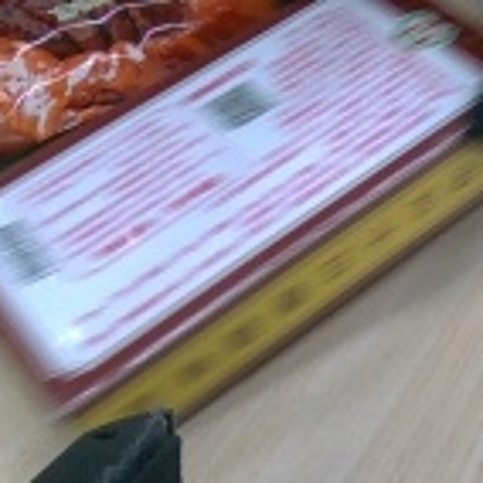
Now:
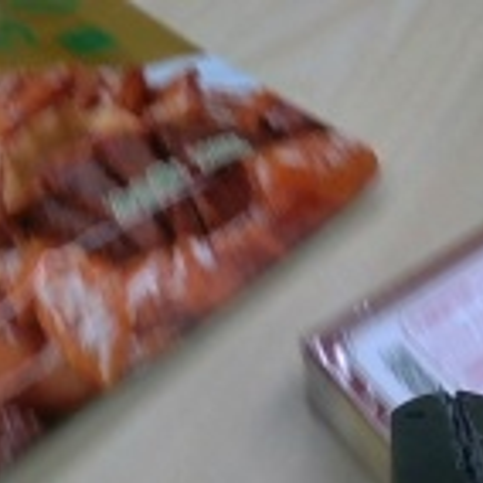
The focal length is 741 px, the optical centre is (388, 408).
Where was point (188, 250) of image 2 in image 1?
[123, 51]
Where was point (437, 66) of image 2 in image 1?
out of view
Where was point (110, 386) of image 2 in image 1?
[46, 145]
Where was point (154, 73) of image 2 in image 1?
out of view
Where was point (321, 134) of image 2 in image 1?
out of view
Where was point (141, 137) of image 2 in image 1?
out of view
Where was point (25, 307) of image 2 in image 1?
out of view
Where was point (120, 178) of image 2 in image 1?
out of view
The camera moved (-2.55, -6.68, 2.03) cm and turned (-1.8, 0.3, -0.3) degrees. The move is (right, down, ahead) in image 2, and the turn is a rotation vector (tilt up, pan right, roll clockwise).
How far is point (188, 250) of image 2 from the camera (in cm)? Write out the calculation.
In image 1: (123, 51)
Lens distortion: small
Without the rotation = (123, 51) rotated by (1.8, -0.3, 0.3) degrees = (116, 20)
Disparity in y = 20 - 250 = -230 px
Pixels from centre = 20 - 408 = -388 px
Depth = (focal length * move down - pixels from centre * move ahead) / disparity = (741 * (-6.68) - (-388) * 2.03) / (-230) = (-4949.88 - (-787.64)) / (-230) = -4162.24 / (-230) = 18.1 cm
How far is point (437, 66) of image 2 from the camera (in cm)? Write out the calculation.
In image 1: out of view, so can't triangulate
Depth by eye: about 22.5 cm
